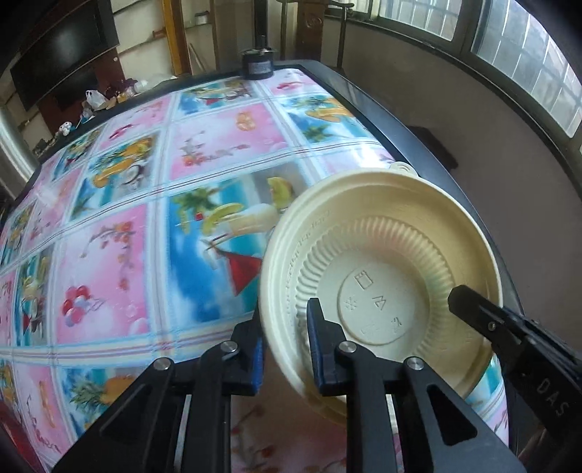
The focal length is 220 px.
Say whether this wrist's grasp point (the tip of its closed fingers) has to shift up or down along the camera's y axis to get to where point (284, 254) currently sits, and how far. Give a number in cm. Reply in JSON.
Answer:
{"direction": "up", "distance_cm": 3.1}

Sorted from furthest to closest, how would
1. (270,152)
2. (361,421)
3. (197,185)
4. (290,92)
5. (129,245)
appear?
(290,92)
(270,152)
(197,185)
(129,245)
(361,421)

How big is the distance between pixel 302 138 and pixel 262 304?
19.9 cm

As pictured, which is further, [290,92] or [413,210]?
[290,92]

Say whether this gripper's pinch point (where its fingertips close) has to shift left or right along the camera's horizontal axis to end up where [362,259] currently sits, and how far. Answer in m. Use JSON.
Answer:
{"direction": "right", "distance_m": 0.049}

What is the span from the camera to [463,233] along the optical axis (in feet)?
0.38

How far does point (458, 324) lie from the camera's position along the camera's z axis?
0.361ft

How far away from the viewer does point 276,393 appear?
11.8 centimetres

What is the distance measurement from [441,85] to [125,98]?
2.20m

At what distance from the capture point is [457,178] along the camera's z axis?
0.72m

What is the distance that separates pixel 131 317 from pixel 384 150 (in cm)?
29.5

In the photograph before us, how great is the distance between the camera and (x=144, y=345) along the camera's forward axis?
0.12m

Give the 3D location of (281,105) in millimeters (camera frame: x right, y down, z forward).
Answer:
(-10, -196, 268)

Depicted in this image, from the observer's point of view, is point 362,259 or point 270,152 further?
point 270,152

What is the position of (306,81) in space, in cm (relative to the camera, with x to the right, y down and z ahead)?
(3.2, -29.3, 32.0)

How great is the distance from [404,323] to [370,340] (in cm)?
2.8

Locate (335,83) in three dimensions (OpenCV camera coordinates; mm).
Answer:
(84, -292, 319)

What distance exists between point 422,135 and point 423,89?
241mm

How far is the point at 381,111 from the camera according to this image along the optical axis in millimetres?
275

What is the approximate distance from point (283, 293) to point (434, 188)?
0.379 ft

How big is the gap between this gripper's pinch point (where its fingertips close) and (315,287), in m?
0.02

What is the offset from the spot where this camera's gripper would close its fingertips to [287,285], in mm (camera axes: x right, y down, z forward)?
(-1, -14, -15)

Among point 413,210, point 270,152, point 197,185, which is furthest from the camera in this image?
point 270,152

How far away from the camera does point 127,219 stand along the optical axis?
17.5cm

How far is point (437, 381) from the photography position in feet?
0.17

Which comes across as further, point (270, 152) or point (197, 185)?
point (270, 152)

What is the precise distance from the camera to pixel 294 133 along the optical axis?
231 millimetres
